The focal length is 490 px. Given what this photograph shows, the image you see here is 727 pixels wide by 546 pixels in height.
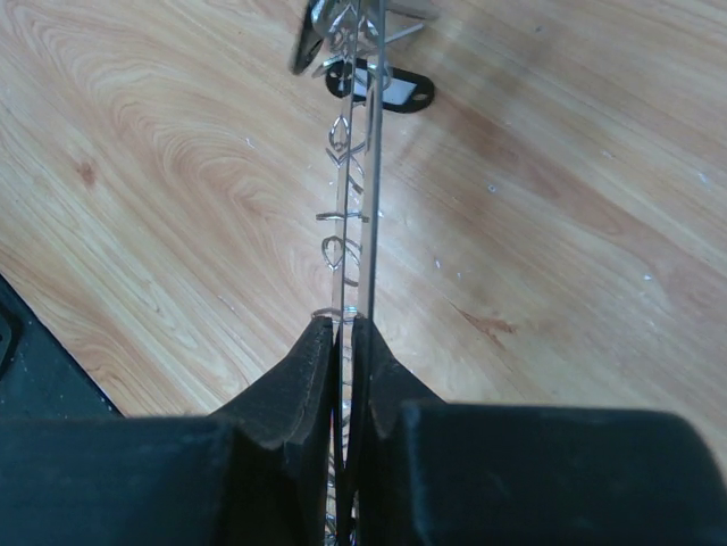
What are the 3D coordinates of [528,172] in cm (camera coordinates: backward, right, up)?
(-20.4, 6.8, 4.2)

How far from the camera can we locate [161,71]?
26.9 centimetres

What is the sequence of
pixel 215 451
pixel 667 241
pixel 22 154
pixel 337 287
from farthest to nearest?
pixel 22 154 → pixel 337 287 → pixel 667 241 → pixel 215 451

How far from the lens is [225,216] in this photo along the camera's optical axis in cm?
26.3

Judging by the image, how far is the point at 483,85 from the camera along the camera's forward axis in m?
0.207

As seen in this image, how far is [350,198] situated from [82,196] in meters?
0.189

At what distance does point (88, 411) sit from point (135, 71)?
22.3cm

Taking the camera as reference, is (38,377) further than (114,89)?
Yes

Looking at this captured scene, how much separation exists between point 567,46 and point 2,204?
370 mm

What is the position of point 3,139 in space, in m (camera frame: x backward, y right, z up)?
(-0.328, -0.253, 0.094)

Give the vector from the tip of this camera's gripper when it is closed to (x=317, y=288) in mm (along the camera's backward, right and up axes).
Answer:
(-98, -11, 9)

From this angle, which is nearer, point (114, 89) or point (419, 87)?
point (419, 87)

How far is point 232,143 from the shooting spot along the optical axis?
10.12 inches

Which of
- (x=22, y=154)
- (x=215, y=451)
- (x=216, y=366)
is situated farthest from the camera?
(x=22, y=154)

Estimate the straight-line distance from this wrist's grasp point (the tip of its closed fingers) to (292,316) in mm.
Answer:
109

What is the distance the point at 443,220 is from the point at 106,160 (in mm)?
213

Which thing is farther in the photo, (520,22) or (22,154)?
(22,154)

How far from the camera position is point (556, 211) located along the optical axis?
0.661 ft

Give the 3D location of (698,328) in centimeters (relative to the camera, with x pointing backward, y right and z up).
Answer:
(-18.8, 12.6, -2.1)

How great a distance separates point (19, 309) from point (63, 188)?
0.330 ft

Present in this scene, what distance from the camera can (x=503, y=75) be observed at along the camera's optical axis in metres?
0.203

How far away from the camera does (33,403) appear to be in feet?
1.118

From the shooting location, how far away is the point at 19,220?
13.02 inches

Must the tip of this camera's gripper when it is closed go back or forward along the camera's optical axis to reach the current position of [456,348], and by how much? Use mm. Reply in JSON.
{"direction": "forward", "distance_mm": 75}

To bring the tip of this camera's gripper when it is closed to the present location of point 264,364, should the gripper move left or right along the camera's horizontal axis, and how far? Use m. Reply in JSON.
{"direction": "left", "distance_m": 0.042}

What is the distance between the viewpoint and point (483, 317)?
8.57 inches

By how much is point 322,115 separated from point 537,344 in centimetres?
14.4
